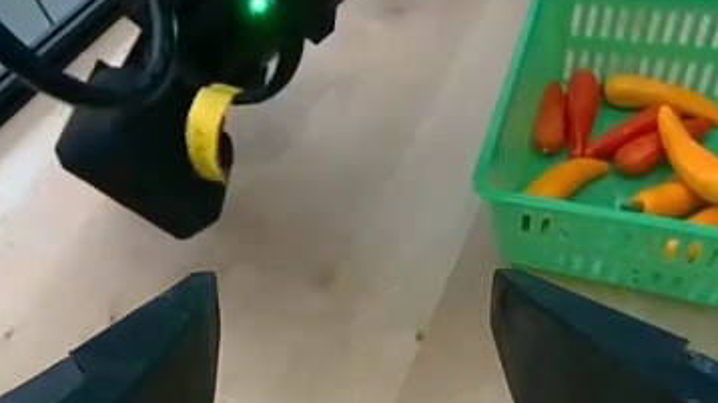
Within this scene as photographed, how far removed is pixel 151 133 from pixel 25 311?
146 millimetres

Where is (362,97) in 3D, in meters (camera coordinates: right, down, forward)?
(0.001, -0.060, 0.378)

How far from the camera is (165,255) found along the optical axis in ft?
1.03

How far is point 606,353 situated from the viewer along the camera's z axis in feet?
0.25

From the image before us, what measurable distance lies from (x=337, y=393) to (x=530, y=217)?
0.329 ft

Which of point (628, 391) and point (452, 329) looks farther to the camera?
point (452, 329)

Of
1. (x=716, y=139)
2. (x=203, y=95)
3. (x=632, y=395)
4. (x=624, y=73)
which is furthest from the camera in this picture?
(x=624, y=73)

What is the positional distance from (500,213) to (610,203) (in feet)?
0.25

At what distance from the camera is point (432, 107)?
1.201ft

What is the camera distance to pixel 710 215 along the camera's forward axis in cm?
27.8

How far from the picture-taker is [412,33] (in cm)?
41.6

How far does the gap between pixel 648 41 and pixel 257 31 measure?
8.01 inches

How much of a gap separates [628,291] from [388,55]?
0.659 ft

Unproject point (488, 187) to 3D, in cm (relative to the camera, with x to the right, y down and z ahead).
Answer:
(4.8, -0.5, 25.3)

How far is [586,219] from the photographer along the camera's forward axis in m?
0.24

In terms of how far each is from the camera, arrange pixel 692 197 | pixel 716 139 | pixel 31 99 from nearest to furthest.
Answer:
pixel 692 197
pixel 716 139
pixel 31 99

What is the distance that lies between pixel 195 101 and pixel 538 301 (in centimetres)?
16.1

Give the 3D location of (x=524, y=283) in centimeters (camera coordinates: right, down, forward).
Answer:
(2.4, 1.2, 9.9)

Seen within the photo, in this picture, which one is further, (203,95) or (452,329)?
(452,329)

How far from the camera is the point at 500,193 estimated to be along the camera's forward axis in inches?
9.69

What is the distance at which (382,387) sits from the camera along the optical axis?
257 millimetres

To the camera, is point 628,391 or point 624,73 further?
point 624,73

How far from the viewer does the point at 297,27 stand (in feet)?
0.80
